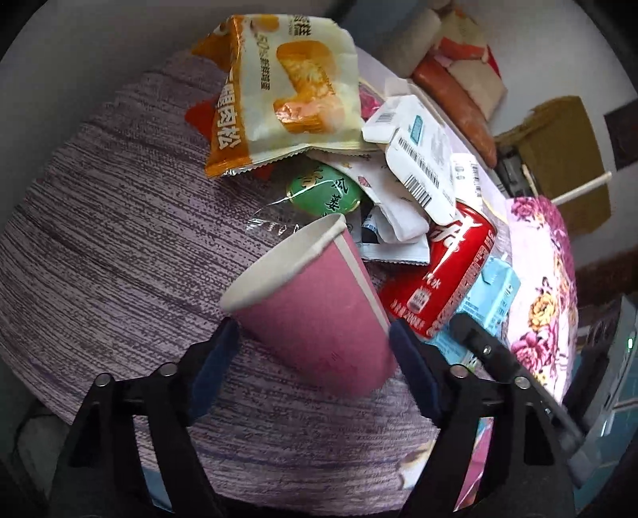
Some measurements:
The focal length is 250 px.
What depth would a depth sensor at the camera report for pixel <436, 231> (cm)? Roughly is fine. Format: JSON
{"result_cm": 16}
Tell me the distance from the viewpoint to pixel <192, 313>. I need it in cm. Roughly is fine. Format: JSON
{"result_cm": 13}
depth of pixel <481, 311>
I need it in cm. Roughly is fine. Format: JSON
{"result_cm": 16}
Between pixel <192, 313> and pixel <433, 281>, what's the distance (cm)? Roughly is fine. Format: JSON
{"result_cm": 15}
Pixel <416, 324> — depth (cm)? Roughly is fine. Format: JSON
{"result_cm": 16}
what depth is pixel <245, 251> at
I need it in cm. Roughly is fine. Format: JSON
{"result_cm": 15}
